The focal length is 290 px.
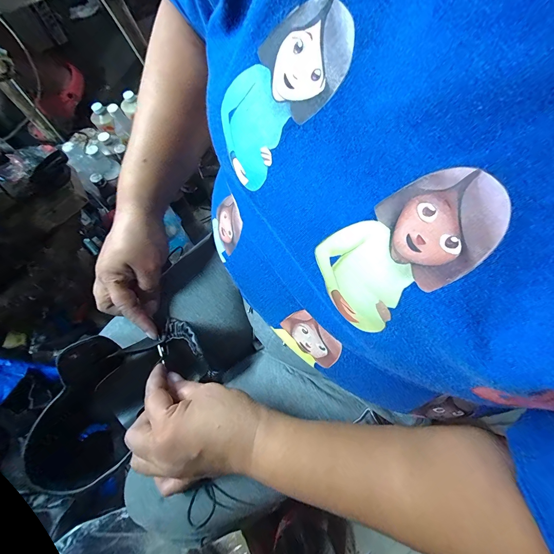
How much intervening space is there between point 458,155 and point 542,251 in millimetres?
45

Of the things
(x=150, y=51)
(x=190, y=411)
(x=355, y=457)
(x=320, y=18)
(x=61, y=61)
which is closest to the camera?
(x=320, y=18)

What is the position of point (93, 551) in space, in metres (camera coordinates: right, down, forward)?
(-0.221, 0.332, 0.345)

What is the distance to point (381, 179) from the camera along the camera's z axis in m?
0.124

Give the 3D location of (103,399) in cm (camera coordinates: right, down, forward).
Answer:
(-18.5, 13.0, 30.4)

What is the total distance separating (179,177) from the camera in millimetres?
311

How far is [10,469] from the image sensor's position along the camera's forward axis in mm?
517

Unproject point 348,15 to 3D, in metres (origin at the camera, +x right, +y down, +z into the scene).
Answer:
(0.030, -0.109, 0.120)

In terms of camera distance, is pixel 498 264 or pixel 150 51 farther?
pixel 150 51

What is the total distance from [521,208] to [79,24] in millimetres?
1688

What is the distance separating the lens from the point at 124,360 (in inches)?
11.57

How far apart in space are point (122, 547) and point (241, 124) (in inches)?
19.28

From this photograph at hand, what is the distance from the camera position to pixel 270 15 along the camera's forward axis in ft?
0.429

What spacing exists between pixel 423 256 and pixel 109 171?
0.883m

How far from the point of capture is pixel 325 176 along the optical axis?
0.446 ft

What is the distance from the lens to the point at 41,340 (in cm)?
68.0

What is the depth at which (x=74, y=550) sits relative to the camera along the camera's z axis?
35.8cm

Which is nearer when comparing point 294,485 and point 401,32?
point 401,32

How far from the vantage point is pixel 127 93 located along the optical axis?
837 millimetres

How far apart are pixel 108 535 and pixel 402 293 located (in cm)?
49.2

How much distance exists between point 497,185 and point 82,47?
169.7 cm

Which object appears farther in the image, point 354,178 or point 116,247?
point 116,247

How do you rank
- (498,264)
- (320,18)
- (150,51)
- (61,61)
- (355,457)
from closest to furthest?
(498,264), (320,18), (355,457), (150,51), (61,61)
